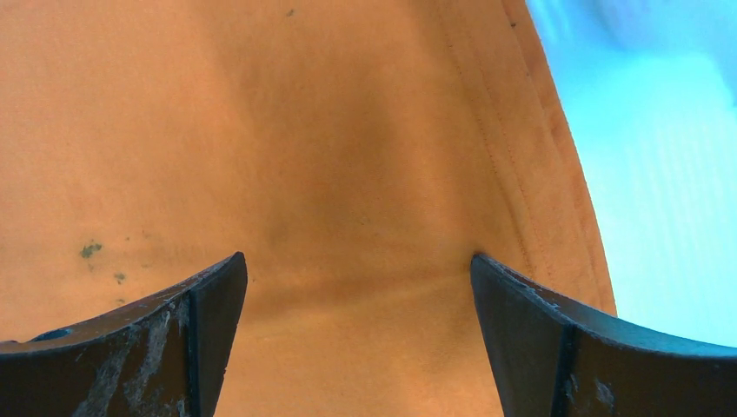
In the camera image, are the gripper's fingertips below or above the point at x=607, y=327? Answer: above
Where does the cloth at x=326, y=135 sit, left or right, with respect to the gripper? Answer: left
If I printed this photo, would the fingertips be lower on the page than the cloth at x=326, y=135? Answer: yes
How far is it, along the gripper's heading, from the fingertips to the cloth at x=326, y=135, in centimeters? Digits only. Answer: 3.7
